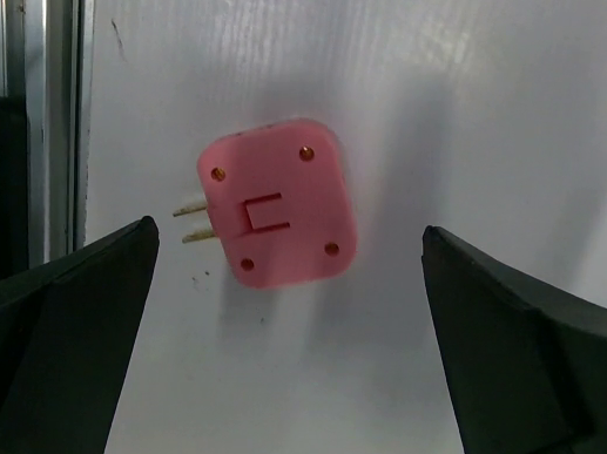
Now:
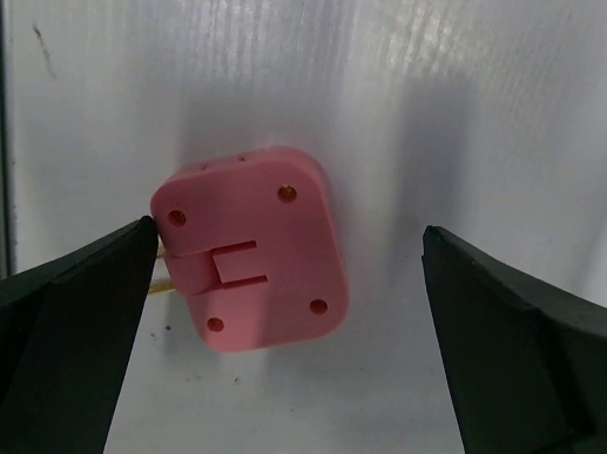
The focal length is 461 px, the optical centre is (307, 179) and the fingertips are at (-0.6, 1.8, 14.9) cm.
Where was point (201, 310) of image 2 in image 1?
[236, 252]
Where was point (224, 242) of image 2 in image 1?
[255, 194]
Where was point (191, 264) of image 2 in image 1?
[229, 213]
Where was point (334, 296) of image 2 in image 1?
[344, 240]
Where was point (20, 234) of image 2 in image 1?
[89, 190]
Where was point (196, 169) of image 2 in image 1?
[233, 135]
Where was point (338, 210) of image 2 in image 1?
[348, 169]
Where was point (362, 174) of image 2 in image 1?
[368, 141]
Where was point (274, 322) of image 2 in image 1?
[295, 262]
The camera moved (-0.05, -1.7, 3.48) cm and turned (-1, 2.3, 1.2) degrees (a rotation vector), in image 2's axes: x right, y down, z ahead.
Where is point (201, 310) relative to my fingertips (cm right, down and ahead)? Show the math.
Match in image 1: (236, 252)
Lens distortion: small
Corrected for the turn = (236, 252) rotated by (1, -2.3, -1.2) degrees = (219, 246)
Shift in y = 246 - 310 = -64 px
Pixels from centre = 246 - 179 = 67 px
Depth = (focal length * move down - pixels from centre * move ahead) / shift = (461 * (-1.7) - 67 * 3.48) / (-64) = (-783.7 - 233.16) / (-64) = -1016.86 / (-64) = 15.9 cm
Right of the camera = (x - centre x) * depth / focal length = (201 - 307) * 15.9 / 461 = -3.7 cm
Down from the camera = (y - centre y) * depth / focal length = (310 - 179) * 15.9 / 461 = 4.5 cm
Offset = (right, down, depth) - fingertips = (-3.7, 4.5, 15.9) - (-0.6, 1.8, 14.9) = (-3.1, 2.7, 1.0) cm
If I closed now, would that point be between the fingertips? no
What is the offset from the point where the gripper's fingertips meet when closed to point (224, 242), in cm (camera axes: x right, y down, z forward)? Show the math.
Match in image 1: (255, 194)
Lens distortion: small
Corrected for the turn = (255, 194) rotated by (1, -2.3, -1.2) degrees = (236, 187)
Shift in y = 187 - 242 = -55 px
Pixels from centre = 187 - 179 = 8 px
Depth = (focal length * move down - pixels from centre * move ahead) / shift = (461 * (-1.7) - 8 * 3.48) / (-55) = (-783.7 - 27.84) / (-55) = -811.54 / (-55) = 14.8 cm
Right of the camera = (x - centre x) * depth / focal length = (224 - 307) * 14.8 / 461 = -2.7 cm
Down from the camera = (y - centre y) * depth / focal length = (242 - 179) * 14.8 / 461 = 2.0 cm
Offset = (right, down, depth) - fingertips = (-2.7, 2.0, 14.8) - (-0.6, 1.8, 14.9) = (-2.1, 0.2, -0.1) cm
If I closed now, would that point be between the fingertips? maybe
